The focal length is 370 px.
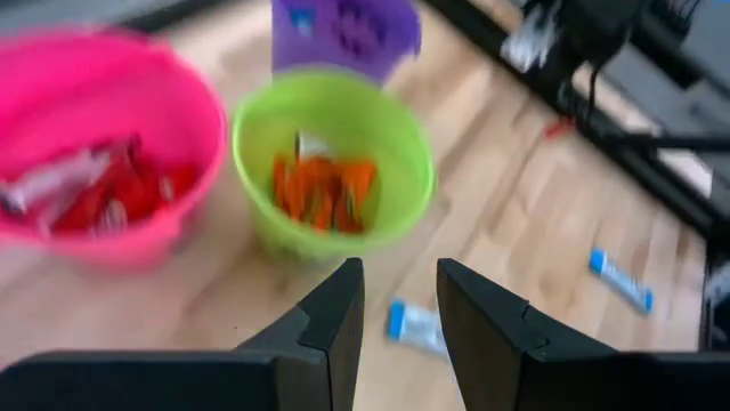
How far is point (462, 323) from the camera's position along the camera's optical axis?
8.4cm

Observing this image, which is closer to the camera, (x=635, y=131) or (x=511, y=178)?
(x=511, y=178)

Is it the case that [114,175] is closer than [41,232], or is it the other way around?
[41,232]

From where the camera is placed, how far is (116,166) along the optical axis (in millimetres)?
273

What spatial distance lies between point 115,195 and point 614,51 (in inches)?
23.10

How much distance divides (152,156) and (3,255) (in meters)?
0.12

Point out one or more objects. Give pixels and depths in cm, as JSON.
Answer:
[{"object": "green cup", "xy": [382, 123], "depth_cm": 31.8}]

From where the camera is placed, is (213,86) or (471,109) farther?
(471,109)

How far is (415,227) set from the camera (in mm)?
397

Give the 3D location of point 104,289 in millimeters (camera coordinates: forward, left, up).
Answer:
(276, 199, -61)

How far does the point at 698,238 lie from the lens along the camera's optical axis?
576mm

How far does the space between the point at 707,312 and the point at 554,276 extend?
0.26 m

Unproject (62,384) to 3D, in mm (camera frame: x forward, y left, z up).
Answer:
(36, 30, -17)

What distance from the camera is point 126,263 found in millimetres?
268

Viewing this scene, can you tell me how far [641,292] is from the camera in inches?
18.37

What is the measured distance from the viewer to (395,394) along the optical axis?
0.32 metres

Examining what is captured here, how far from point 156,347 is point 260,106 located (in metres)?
0.19

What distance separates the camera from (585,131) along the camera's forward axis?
574 millimetres
